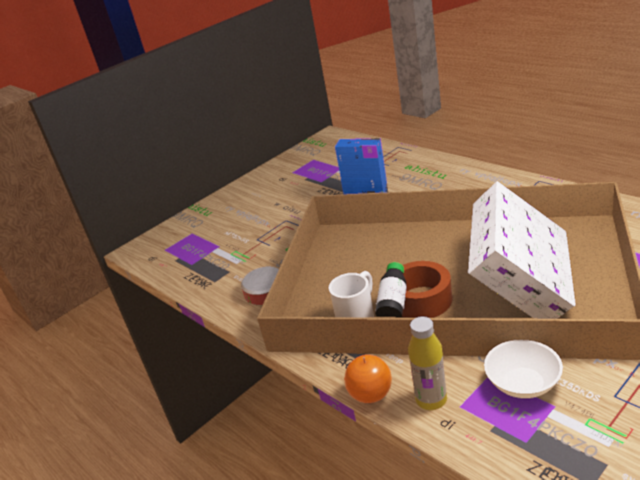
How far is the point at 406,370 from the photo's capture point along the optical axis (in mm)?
1061

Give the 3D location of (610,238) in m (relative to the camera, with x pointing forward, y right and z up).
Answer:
(1.244, 0.537, 0.003)

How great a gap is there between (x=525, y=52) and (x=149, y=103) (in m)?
2.967

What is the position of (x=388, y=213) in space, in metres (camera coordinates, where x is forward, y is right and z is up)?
(1.415, 0.144, 0.056)

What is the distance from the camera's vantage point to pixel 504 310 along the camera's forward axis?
113.2cm

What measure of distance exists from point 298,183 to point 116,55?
1482 millimetres

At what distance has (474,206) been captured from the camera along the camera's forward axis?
121.0 centimetres

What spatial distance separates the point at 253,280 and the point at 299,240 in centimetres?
12.5

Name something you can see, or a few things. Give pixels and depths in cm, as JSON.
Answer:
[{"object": "mug", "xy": [354, 302], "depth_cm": 111.3}]

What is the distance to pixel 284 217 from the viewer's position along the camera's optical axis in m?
1.533

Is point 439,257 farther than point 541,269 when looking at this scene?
Yes

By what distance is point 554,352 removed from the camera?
98.7 cm

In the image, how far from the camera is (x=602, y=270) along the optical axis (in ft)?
3.846

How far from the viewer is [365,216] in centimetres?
143.2

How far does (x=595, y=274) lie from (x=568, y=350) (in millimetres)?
215

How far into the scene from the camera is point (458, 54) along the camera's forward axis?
4074 mm

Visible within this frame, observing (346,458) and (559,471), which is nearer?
(559,471)

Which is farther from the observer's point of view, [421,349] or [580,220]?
[580,220]
